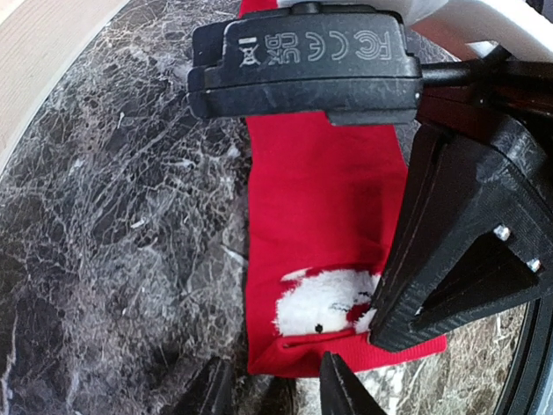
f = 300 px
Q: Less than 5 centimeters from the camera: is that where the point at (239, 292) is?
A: no
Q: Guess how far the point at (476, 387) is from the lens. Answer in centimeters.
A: approx. 12.0 centimeters
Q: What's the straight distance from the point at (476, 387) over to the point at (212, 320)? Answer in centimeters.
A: approx. 14.6 centimeters
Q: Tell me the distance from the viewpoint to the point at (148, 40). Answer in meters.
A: approx. 0.136 meters
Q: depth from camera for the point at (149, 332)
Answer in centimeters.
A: approx. 10.0 centimeters
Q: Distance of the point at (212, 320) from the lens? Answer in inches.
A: approx. 4.2 inches
